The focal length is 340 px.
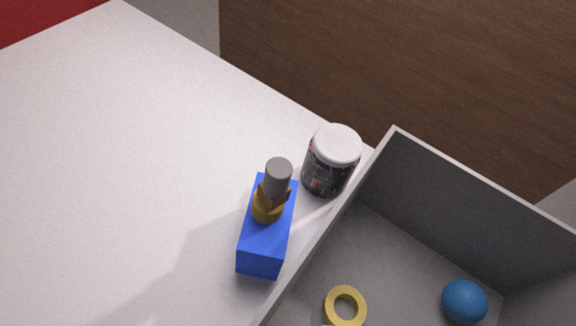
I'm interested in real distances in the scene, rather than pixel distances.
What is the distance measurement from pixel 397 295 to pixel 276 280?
0.166 m

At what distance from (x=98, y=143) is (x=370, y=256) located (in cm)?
44.9

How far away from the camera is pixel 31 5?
623 millimetres

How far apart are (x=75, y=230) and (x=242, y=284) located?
23.3 cm

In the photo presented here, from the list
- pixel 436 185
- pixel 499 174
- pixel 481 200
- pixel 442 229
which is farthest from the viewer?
pixel 499 174

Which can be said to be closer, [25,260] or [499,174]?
[25,260]

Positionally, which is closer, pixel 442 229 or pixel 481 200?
pixel 481 200

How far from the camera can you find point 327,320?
42.2 centimetres

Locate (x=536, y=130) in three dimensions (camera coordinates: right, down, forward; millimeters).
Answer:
(567, -74, 778)

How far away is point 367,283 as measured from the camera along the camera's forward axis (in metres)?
0.465

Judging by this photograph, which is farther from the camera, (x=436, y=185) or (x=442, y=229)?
(x=442, y=229)

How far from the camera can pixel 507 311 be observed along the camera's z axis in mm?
454

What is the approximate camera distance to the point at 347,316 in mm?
437

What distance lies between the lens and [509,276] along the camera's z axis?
1.474 ft

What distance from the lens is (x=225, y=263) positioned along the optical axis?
45.7 cm

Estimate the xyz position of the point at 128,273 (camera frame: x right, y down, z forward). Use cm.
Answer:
(-20.3, 14.0, 43.3)

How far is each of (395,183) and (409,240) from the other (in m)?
0.107

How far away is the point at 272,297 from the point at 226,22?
103.4cm

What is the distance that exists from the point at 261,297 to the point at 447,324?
0.248 meters

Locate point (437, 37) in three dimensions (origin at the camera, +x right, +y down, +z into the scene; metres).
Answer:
(0.338, -0.283, 0.770)

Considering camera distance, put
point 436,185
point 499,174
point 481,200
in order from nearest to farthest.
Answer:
point 481,200
point 436,185
point 499,174

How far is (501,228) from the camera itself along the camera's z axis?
40.6 centimetres

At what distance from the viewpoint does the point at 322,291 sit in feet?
1.476
